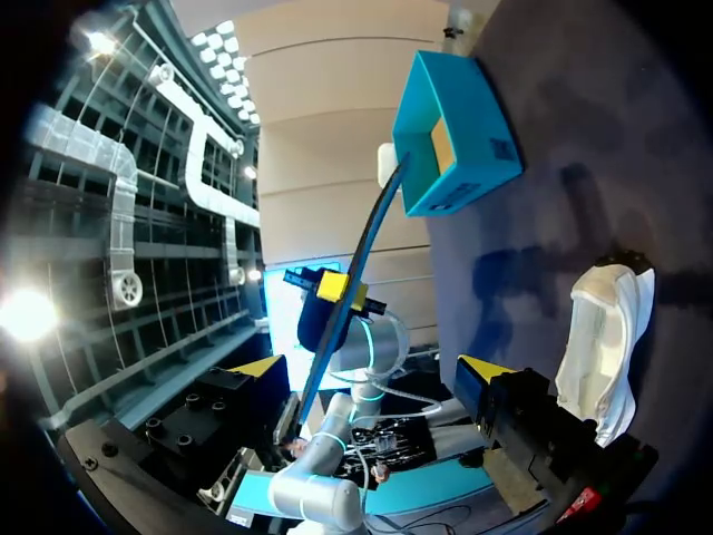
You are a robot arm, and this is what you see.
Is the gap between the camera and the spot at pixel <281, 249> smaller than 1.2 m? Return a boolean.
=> false
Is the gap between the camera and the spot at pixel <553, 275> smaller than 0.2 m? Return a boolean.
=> false
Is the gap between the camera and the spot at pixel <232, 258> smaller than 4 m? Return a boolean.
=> false
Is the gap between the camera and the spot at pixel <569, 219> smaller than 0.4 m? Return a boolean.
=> true
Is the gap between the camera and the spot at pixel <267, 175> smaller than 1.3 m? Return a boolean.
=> false
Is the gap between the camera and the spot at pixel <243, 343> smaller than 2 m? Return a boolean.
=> false
